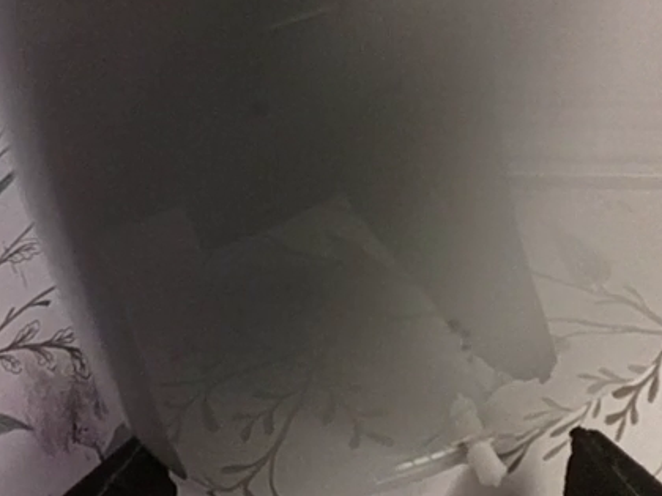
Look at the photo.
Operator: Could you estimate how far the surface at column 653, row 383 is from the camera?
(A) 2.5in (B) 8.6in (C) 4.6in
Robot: (C)
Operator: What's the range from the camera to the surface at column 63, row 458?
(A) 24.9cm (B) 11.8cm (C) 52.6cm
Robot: (B)
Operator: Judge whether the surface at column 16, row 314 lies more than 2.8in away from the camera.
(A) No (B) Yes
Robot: (B)
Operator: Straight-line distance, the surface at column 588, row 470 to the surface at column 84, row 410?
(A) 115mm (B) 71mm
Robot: (A)
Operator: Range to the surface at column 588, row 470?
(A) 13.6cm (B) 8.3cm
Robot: (B)
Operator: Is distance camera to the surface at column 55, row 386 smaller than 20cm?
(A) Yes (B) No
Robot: (A)
